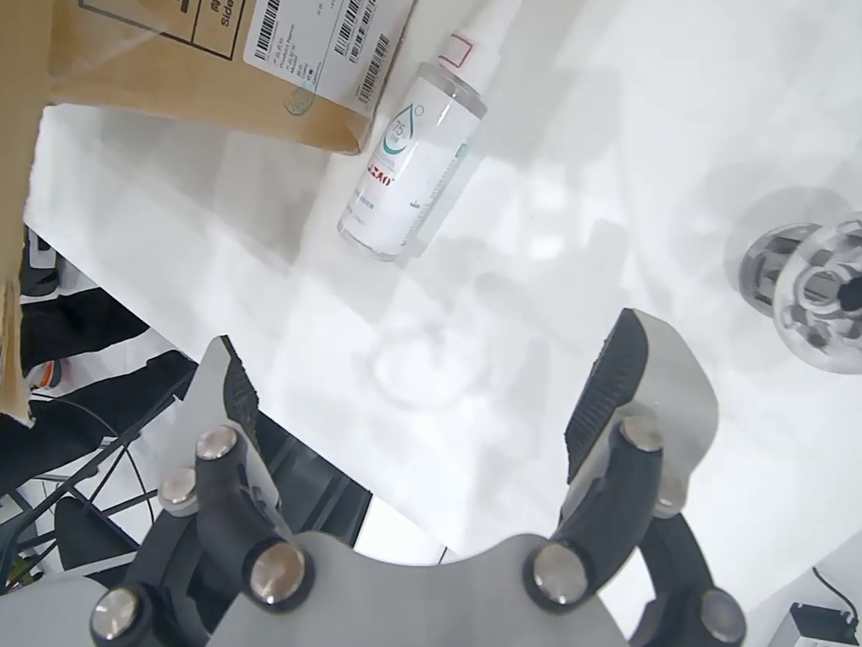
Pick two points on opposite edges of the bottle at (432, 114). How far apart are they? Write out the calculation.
Real size ≈ 3.8 cm
Edges: (403, 100), (472, 135)
Apparent size = √((472 - 403)² + (135 - 100)²) = 77 px
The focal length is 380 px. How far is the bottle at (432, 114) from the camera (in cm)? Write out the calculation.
Depth = focal length × real size / apparent size = 380 × 3.8 / 77 = 18.8 cm
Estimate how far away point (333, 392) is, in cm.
29.0
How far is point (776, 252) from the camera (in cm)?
16.6
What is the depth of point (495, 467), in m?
0.256
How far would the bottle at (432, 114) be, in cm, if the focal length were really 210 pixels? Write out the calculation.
Depth = focal length × real size / apparent size = 210 × 3.8 / 77 = 10.4 cm
